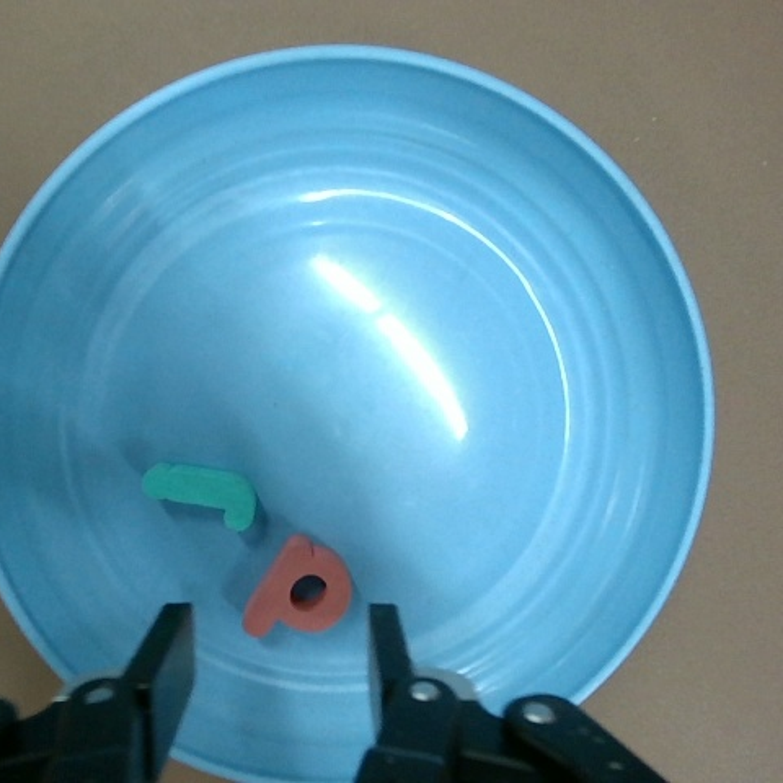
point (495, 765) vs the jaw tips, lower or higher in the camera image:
Lower.
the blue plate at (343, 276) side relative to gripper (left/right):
Right.
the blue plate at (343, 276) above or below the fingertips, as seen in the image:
Above.
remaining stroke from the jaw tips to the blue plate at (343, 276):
28 millimetres.
